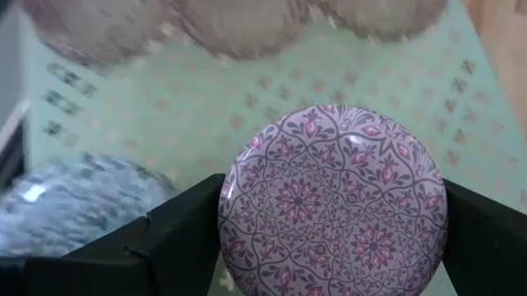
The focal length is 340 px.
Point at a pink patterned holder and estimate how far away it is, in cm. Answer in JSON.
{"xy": [332, 207], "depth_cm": 8.4}
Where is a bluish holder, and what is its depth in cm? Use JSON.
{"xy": [62, 204], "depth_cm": 9.9}
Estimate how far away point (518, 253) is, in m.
0.067
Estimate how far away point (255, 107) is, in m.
0.155
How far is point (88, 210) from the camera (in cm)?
9.8
